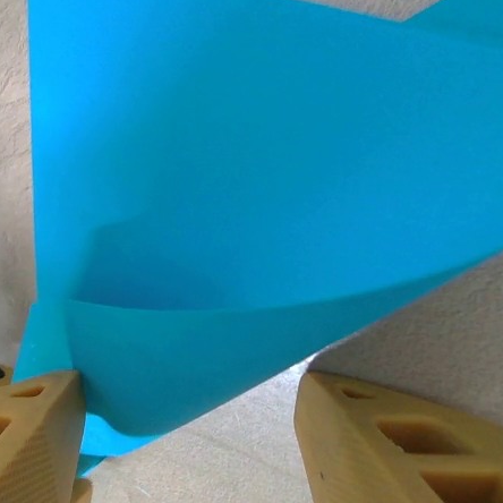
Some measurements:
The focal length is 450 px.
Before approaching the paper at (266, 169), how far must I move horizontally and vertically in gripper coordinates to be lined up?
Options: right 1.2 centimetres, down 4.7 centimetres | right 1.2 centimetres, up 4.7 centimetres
right 1.2 centimetres, up 4.7 centimetres
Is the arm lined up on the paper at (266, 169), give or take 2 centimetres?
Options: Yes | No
No
